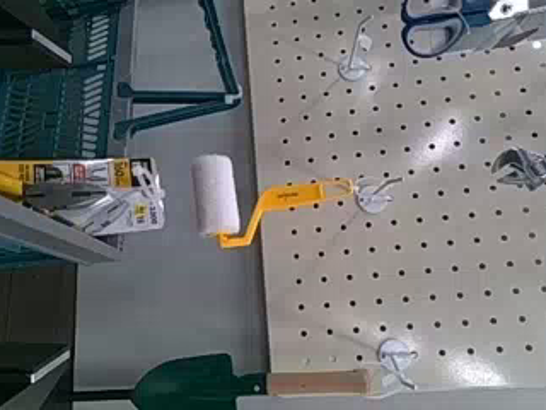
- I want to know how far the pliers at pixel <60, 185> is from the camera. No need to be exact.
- approx. 30cm
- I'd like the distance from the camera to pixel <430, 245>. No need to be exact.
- approx. 43cm
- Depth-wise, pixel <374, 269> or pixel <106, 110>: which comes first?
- pixel <106, 110>
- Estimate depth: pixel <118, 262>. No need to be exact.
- approx. 48cm
